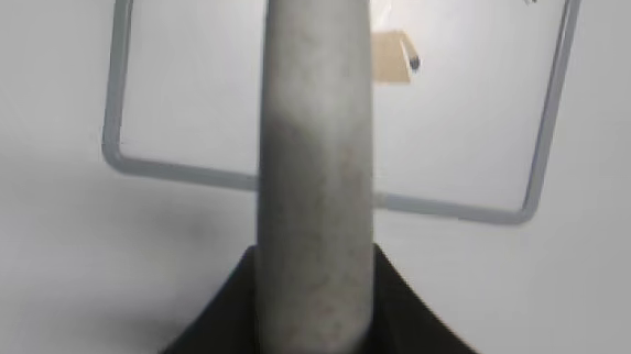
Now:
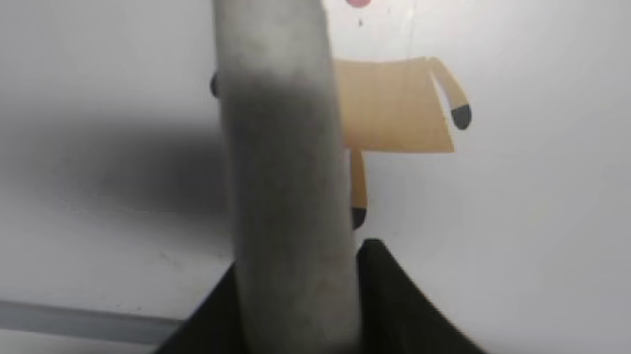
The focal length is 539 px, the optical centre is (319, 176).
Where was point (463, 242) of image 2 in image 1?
[414, 133]
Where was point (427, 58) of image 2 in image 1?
[398, 31]
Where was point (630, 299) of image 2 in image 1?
[502, 168]
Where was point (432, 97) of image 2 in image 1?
[399, 52]
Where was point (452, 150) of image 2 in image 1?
[409, 81]
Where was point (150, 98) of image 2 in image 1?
[248, 45]
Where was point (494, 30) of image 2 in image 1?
[432, 18]
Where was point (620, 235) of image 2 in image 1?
[496, 132]
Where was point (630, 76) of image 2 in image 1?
[501, 45]
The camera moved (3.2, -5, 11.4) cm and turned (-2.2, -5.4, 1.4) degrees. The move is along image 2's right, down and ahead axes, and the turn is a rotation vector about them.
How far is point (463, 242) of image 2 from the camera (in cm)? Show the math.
In image 1: (414, 133)
Lens distortion: small
Corrected for the turn = (414, 133) rotated by (2.2, 5.4, -1.4) degrees = (467, 108)
Parallax in y = 108 - 242 = -134 px
Pixels from centre = 108 - 176 = -68 px
Depth = (focal length × move down - pixels from centre × move ahead) / parallax = (539 × (-5) - (-68) × 11.4) / (-134) = (-2695 - (-775.2)) / (-134) = -1919.8 / (-134) = 14.3 cm
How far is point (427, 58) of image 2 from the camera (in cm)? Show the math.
In image 1: (398, 31)
Lens distortion: small
Corrected for the turn = (398, 31) rotated by (2.2, 5.4, -1.4) degrees = (448, 3)
Parallax in y = 3 - 58 = -55 px
Pixels from centre = 3 - 176 = -173 px
Depth = (focal length × move down - pixels from centre × move ahead) / parallax = (539 × (-5) - (-173) × 11.4) / (-55) = (-2695 - (-1972.2)) / (-55) = -722.8 / (-55) = 13.1 cm
